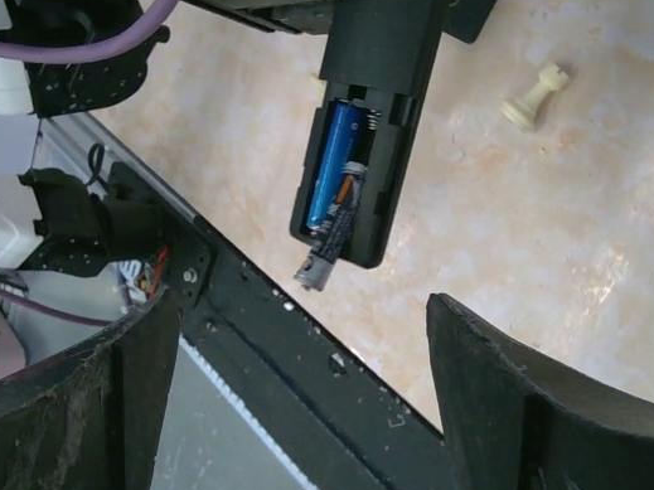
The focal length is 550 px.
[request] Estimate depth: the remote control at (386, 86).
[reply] ~162mm
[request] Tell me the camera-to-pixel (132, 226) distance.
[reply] ~523mm
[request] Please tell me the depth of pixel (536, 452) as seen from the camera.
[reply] ~78mm
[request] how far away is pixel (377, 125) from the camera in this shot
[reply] ~166mm
